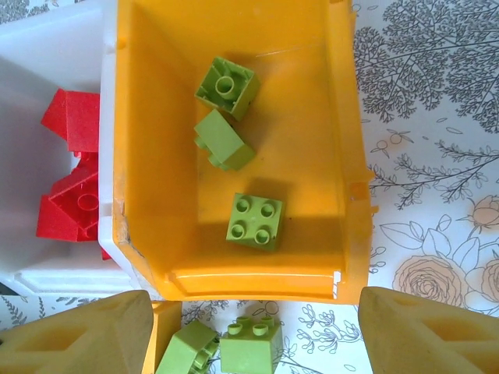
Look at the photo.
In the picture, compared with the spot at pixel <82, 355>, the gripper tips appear higher.
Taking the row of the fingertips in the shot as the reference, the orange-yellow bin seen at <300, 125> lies above it.
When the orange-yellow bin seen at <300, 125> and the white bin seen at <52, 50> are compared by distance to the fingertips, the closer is the orange-yellow bin.
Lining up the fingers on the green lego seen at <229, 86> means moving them 0.6 in left and 1.8 in up.
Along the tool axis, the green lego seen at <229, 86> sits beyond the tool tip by 5.9 in.
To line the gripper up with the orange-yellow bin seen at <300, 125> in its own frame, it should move 1.3 in right and 0.9 in up.
